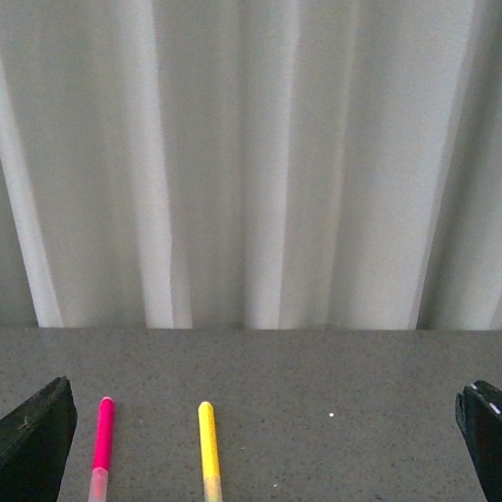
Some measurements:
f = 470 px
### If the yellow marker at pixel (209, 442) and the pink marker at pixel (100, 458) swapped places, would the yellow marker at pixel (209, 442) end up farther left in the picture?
yes

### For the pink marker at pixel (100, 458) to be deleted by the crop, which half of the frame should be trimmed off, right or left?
left

